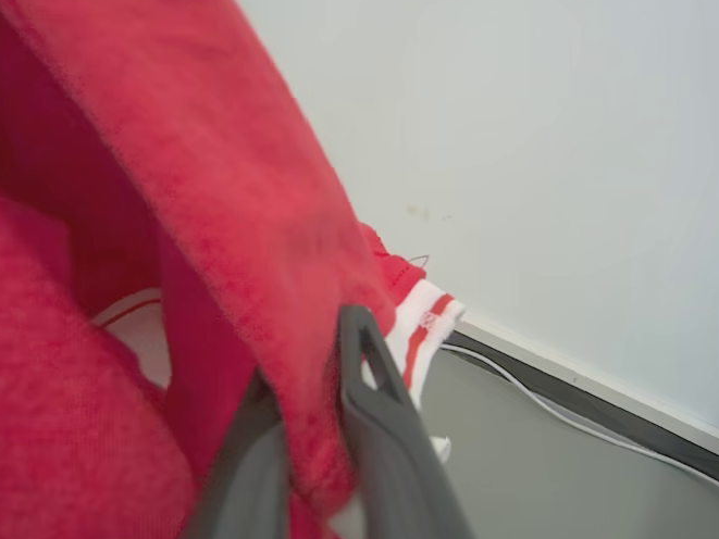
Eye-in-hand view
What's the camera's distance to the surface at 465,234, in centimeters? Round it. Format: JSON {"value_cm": 62}
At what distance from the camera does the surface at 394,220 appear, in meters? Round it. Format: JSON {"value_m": 0.67}
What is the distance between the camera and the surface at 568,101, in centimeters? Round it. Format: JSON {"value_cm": 50}
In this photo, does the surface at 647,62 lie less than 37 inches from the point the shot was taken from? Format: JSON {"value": true}
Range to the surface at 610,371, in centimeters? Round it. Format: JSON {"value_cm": 59}
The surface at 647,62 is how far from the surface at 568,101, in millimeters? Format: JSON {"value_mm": 67}
